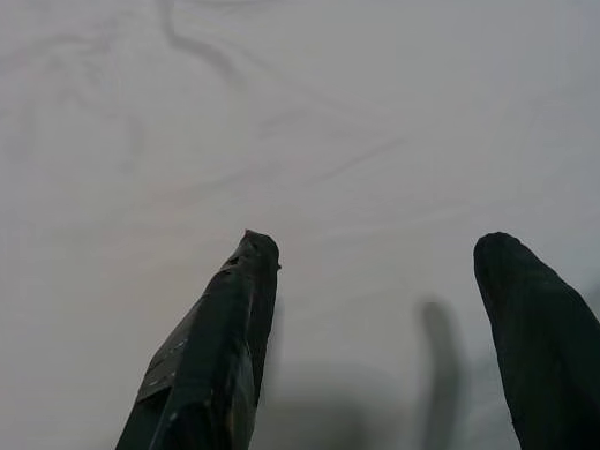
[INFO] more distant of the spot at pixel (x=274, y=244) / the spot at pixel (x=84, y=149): the spot at pixel (x=84, y=149)
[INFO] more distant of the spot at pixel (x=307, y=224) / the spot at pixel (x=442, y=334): the spot at pixel (x=307, y=224)
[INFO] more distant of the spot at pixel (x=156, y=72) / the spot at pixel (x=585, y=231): the spot at pixel (x=156, y=72)
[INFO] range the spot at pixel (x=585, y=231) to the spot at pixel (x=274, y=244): 114 millimeters
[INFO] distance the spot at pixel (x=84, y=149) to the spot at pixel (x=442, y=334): 155 millimeters
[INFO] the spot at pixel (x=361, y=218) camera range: 165 millimeters
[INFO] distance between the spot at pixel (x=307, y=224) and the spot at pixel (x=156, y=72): 114 millimeters
